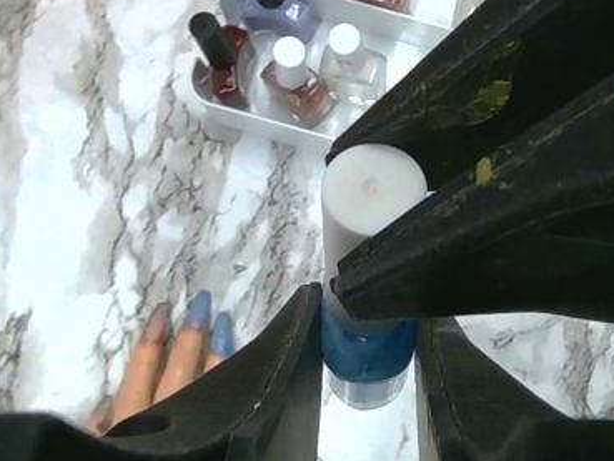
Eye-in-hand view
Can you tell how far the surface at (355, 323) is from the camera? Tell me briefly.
About 117 millimetres from the camera.
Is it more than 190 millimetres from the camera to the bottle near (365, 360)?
No
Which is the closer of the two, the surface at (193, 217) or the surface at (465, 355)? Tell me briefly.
Should be the surface at (465, 355).
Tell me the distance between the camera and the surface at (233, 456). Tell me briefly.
Around 67 millimetres.
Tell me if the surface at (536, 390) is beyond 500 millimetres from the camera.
No
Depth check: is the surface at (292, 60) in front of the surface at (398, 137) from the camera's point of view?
No
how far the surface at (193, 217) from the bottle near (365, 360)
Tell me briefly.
~269 millimetres
